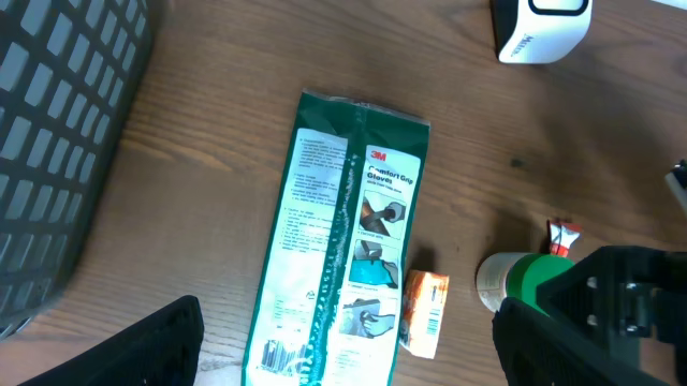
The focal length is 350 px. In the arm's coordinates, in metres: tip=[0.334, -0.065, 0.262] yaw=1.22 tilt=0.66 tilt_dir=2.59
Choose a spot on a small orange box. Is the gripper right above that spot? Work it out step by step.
Small orange box: at (425, 293)
Going straight down, the gripper lands at: (306, 276)
Error right in the image: about 0.109 m
Error up in the image: about -0.015 m
Image right, in the arm's axes = (cos(yaw), sin(yaw)) = (cos(1.22), sin(1.22)) = (0.344, 0.939)
Image up, in the arm's axes = (-sin(yaw), cos(yaw)) = (-0.939, 0.344)
Move = error right * image right + error up * image up = 0.109 * (0.344, 0.939) + (-0.015) * (-0.939, 0.344) = (0.052, 0.097) m
New position = tip + move = (0.334, -0.065) + (0.052, 0.097) = (0.386, 0.032) m
Length of the move = sqrt(0.052^2 + 0.097^2) = 0.110 m
Lined up (within 0.02 m)? 0.110 >= 0.02, so no
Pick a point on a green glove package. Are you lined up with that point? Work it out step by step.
Green glove package: at (323, 336)
Going straight down, the gripper lands at: (306, 276)
Error right in the image: about 0.017 m
Error up in the image: about -0.052 m
Image right, in the arm's axes = (cos(yaw), sin(yaw)) = (cos(1.22), sin(1.22)) = (0.344, 0.939)
Image up, in the arm's axes = (-sin(yaw), cos(yaw)) = (-0.939, 0.344)
Move = error right * image right + error up * image up = 0.017 * (0.344, 0.939) + (-0.052) * (-0.939, 0.344) = (0.055, -0.002) m
New position = tip + move = (0.334, -0.065) + (0.055, -0.002) = (0.389, -0.067) m
Length of the move = sqrt(0.055^2 + (-0.002)^2) = 0.055 m
Lined up (within 0.02 m)? 0.055 >= 0.02, so no
